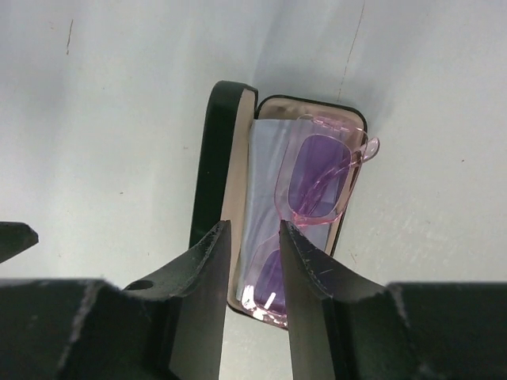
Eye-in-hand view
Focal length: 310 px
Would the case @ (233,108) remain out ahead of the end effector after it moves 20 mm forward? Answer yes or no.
Yes.
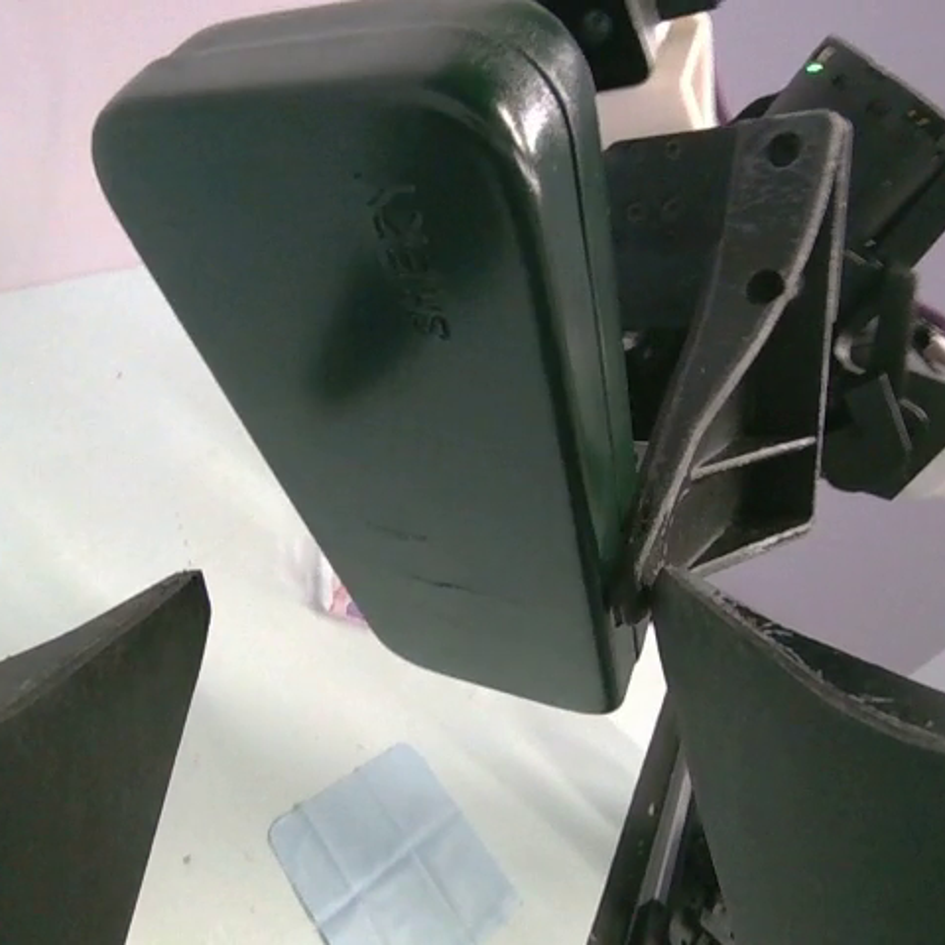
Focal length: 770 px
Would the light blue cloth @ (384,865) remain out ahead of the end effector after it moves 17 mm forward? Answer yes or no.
Yes.
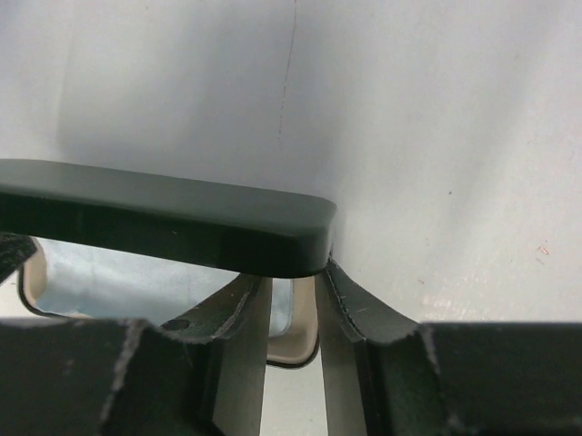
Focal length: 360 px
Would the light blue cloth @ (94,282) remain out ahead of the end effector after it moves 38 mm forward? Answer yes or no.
No.
